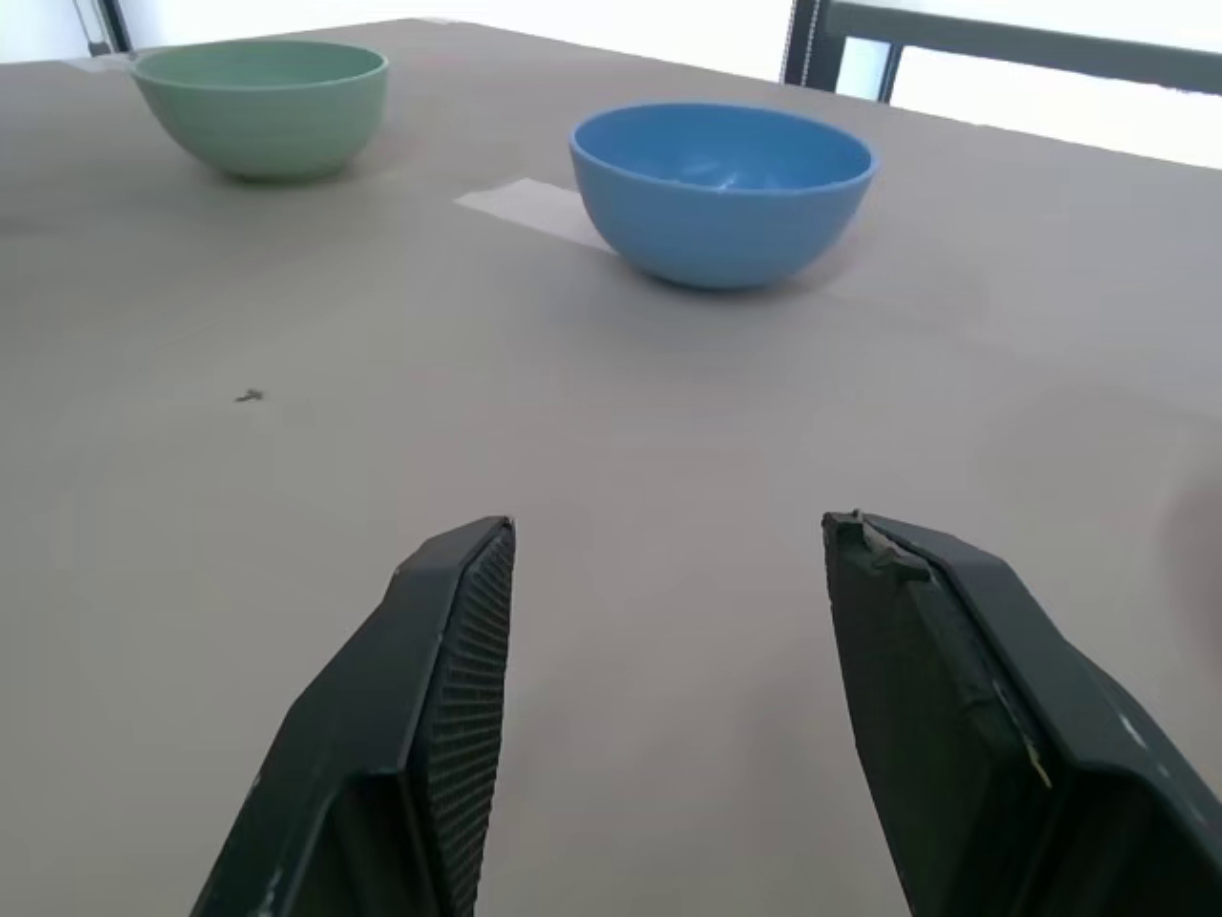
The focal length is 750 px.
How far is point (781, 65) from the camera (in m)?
0.902
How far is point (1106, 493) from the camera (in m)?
0.238
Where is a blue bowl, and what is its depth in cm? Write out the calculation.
Position in the image: (669, 211)
Endpoints: (583, 195), (862, 195)
Size in pixels = 862 − 583 = 279 px
Actual size ≈ 11.2 cm
Depth = focal length × actual size ÷ size in pixels = 750 × 11.2 ÷ 279 = 30.1 cm
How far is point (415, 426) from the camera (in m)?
0.244
